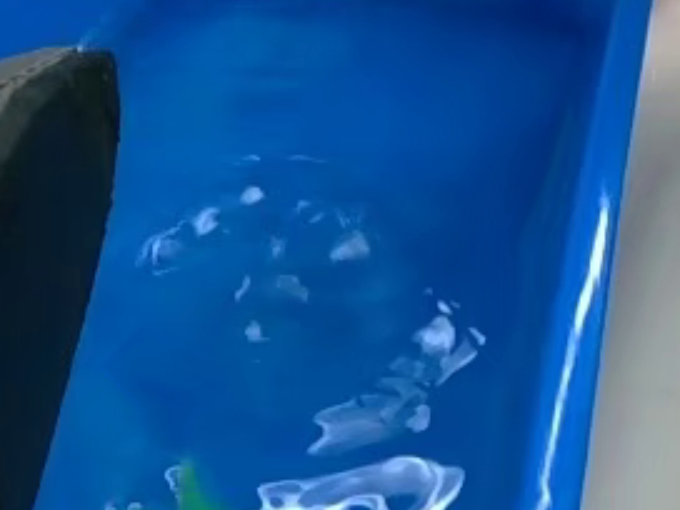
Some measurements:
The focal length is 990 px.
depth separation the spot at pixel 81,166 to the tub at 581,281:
0.118 m
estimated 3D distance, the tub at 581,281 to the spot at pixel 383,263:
0.087 m
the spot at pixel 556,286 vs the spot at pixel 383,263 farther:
the spot at pixel 383,263
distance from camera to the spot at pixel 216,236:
0.288 m
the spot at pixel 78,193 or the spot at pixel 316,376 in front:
the spot at pixel 78,193
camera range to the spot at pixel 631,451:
0.249 m
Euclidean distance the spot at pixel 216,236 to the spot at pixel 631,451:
0.128 m
